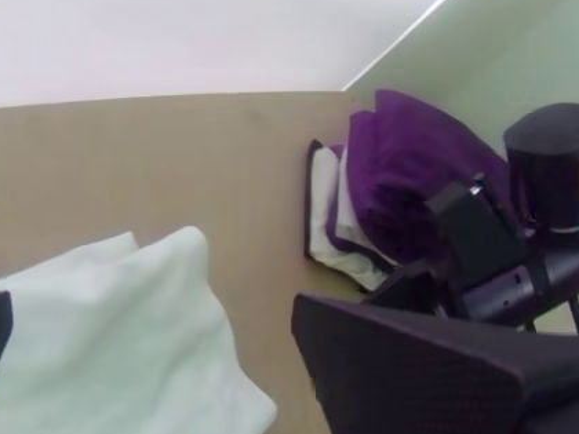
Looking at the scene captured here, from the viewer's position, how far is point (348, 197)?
1.825ft

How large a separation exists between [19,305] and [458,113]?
6.656ft

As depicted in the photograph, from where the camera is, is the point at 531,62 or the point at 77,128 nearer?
the point at 77,128

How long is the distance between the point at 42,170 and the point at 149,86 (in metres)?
0.38

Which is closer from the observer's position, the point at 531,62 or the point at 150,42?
the point at 150,42

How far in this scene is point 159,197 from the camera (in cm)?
46.1

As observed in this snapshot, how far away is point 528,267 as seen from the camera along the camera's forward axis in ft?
0.89

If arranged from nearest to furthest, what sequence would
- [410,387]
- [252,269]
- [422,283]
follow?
[410,387] → [422,283] → [252,269]

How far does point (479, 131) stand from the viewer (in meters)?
1.97

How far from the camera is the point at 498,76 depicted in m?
1.82

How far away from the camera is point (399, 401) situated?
7.6 centimetres

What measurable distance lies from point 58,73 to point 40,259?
0.34 meters

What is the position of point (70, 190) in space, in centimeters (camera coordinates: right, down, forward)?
(-19.6, -2.3, 39.6)

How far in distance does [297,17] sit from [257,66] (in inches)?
5.10

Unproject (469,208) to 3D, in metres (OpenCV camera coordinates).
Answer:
(0.111, -0.003, 0.275)

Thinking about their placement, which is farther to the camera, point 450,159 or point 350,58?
point 350,58

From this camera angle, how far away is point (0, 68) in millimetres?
497

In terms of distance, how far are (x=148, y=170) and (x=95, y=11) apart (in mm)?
238

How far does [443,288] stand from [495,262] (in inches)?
2.04

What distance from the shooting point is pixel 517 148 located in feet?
0.82

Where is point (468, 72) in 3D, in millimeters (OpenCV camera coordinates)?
(738, -540, 1740)

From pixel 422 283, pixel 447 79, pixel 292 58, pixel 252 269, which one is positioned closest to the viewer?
pixel 422 283

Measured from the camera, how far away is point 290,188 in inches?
23.92
